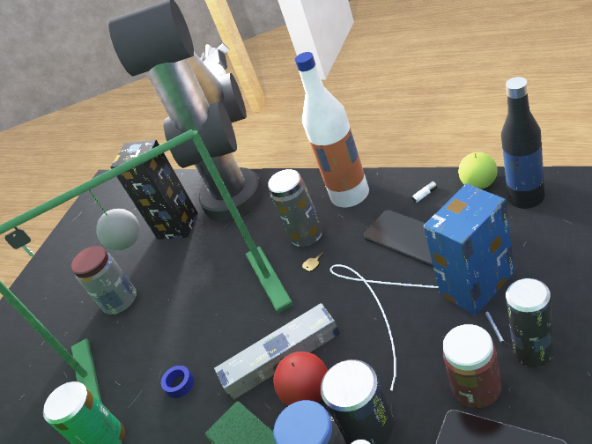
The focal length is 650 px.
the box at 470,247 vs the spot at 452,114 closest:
The box at 470,247
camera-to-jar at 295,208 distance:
43.6 in
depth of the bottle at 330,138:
43.6 in
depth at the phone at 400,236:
43.8 in
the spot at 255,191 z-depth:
50.5 in
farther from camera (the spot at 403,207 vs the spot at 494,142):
The spot at 494,142
